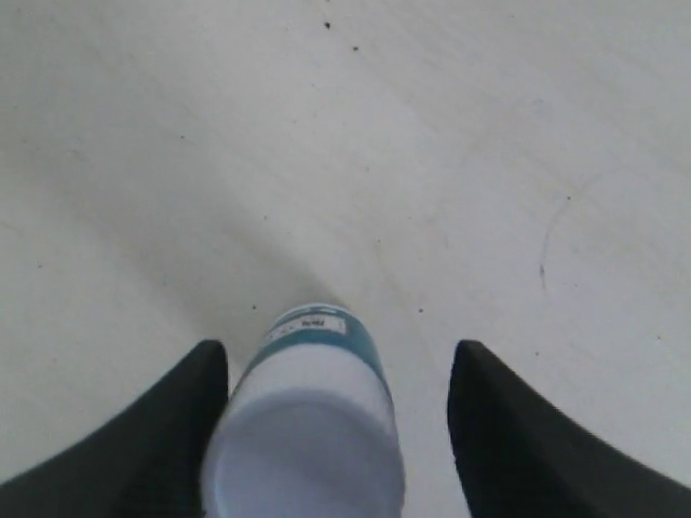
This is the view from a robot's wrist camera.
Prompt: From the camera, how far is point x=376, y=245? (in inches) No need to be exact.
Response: 6

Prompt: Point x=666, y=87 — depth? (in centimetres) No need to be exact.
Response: 16

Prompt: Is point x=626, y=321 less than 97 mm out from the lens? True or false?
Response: false

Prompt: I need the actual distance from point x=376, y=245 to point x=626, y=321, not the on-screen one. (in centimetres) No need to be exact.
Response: 8

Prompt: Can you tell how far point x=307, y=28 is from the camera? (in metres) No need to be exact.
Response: 0.16

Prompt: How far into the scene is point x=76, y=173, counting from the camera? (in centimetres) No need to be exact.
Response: 16

